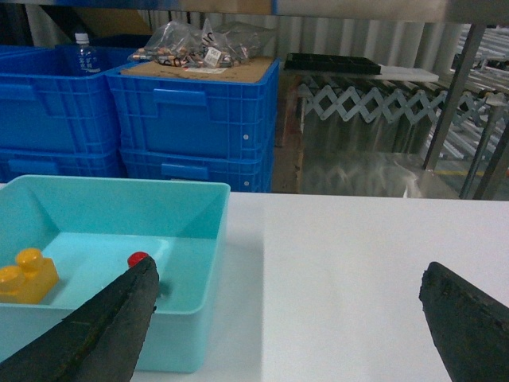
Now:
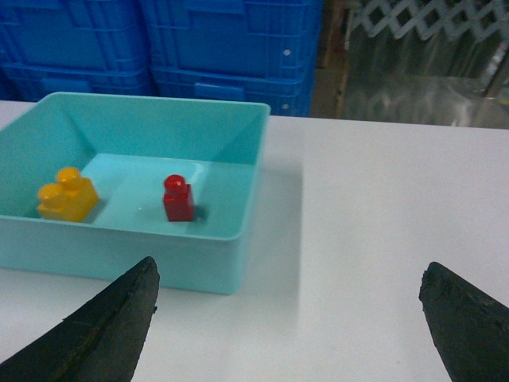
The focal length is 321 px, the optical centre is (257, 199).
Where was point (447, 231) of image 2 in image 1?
[398, 295]
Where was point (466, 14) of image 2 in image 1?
[399, 103]
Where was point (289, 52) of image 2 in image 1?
[248, 136]
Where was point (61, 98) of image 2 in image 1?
[30, 180]
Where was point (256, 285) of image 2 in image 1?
[219, 360]
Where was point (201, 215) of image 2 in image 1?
[164, 290]
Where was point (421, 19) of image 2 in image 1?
[363, 106]
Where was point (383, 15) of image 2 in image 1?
[331, 102]
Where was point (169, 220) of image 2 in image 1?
hidden
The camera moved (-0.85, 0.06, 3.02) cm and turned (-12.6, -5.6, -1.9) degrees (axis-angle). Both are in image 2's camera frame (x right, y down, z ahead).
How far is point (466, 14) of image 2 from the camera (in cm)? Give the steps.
Match in image 1: (399, 103)
Lens distortion: small
Corrected for the turn = (399, 103) rotated by (12.6, 5.6, 1.9) degrees = (460, 18)
Disparity in x = 460 - 466 = -6 px, too small to triangulate
Estimated depth ≈ 126.8 cm
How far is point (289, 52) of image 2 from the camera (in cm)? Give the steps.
Match in image 1: (248, 136)
Lens distortion: small
Corrected for the turn = (248, 136) rotated by (12.6, 5.6, 1.9) degrees = (284, 58)
Disparity in y = 58 - 52 = 6 px, too small to triangulate
Estimated depth ≈ 57.1 cm
